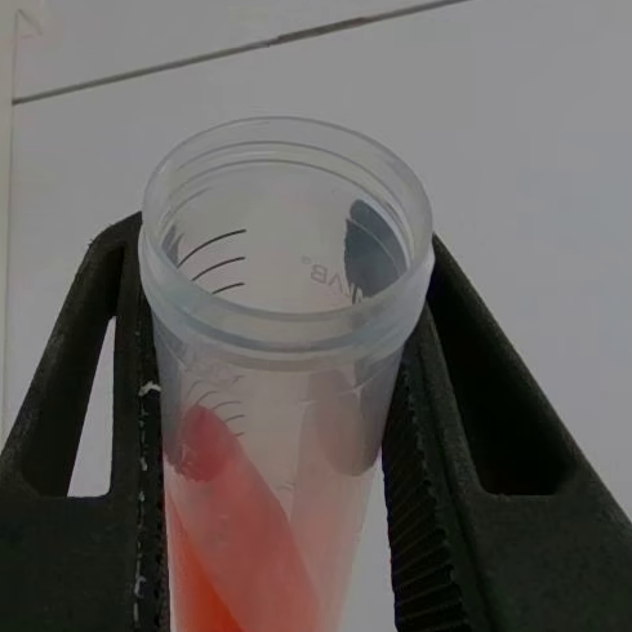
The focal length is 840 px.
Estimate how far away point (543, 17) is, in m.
0.39
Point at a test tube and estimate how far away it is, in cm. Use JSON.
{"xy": [283, 369], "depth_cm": 9.3}
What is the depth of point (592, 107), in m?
0.36
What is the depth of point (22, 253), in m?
0.43
